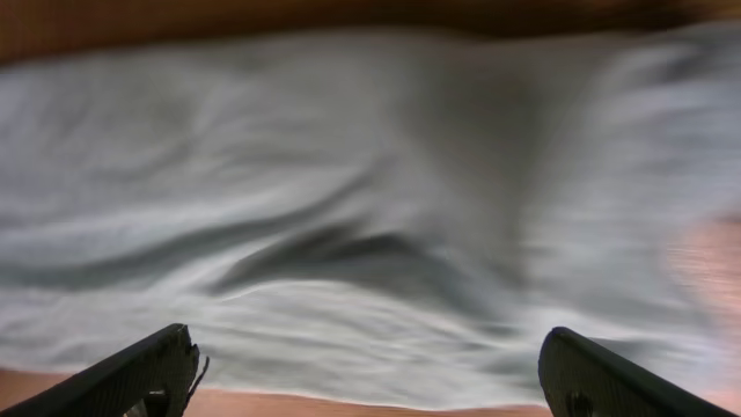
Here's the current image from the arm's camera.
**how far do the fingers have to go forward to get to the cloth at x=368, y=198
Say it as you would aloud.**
Sixty-two millimetres

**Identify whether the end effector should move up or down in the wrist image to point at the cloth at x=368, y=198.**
Up

